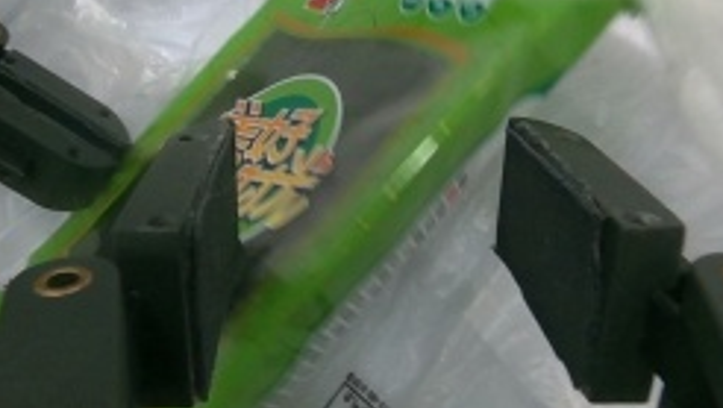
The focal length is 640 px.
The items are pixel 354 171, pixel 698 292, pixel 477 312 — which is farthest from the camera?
pixel 477 312

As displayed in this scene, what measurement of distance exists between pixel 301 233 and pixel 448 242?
4.4 cm

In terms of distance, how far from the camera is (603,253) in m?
0.072

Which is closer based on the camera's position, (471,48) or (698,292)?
(698,292)

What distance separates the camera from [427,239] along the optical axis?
155mm

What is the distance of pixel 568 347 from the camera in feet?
0.265

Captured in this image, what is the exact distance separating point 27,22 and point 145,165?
10.1cm

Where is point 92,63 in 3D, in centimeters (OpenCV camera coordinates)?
(-9.2, -4.8, 21.1)

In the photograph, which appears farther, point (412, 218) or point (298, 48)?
point (298, 48)

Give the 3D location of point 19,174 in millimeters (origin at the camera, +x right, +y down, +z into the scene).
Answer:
(-90, -8, 163)

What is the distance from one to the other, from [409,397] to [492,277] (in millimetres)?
35

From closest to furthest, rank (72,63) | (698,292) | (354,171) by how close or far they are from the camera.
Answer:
(698,292) < (354,171) < (72,63)

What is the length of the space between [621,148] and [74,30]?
184mm

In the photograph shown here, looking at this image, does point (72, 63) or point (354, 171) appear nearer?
point (354, 171)

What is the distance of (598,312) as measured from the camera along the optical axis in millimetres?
74

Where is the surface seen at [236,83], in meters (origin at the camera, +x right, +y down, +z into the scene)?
(-0.035, -0.033, 0.174)

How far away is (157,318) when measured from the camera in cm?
7.1

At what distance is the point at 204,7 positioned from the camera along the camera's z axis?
0.706ft

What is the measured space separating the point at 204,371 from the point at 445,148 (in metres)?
0.074

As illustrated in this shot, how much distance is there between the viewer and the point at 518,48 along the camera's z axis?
142 mm

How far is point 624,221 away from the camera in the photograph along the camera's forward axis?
70mm

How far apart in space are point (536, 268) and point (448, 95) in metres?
0.060

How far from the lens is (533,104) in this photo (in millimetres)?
150
